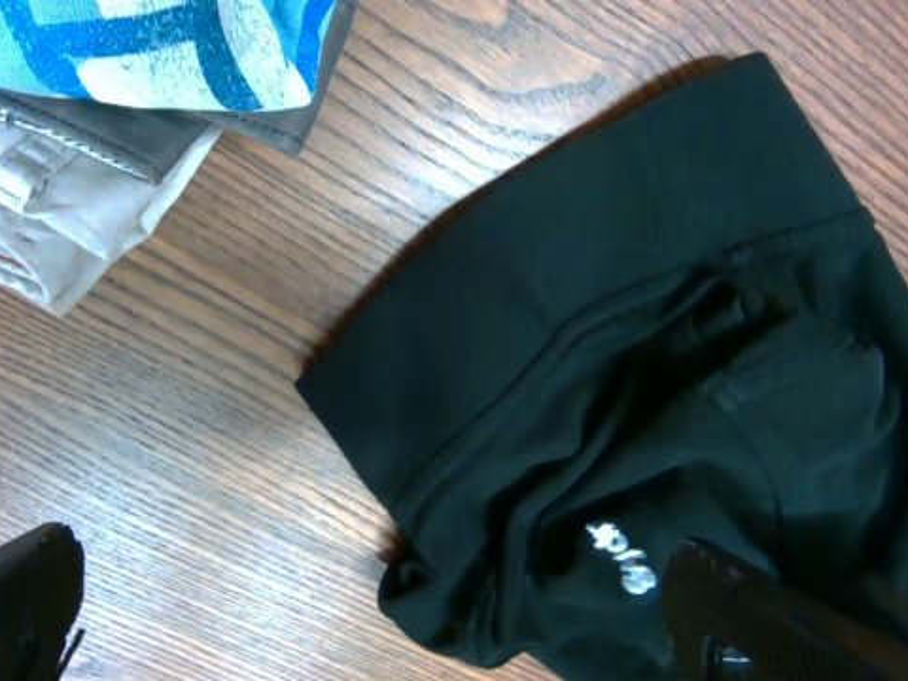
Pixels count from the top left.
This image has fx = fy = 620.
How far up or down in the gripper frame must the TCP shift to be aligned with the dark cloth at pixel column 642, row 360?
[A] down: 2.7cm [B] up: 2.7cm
[A] down: 2.7cm
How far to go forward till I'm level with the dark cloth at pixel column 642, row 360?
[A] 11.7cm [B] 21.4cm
[A] 11.7cm
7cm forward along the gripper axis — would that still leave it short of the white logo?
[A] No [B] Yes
[B] Yes
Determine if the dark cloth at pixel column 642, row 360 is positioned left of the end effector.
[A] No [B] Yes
[A] No
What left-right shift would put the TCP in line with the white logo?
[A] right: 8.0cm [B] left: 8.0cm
[A] right: 8.0cm
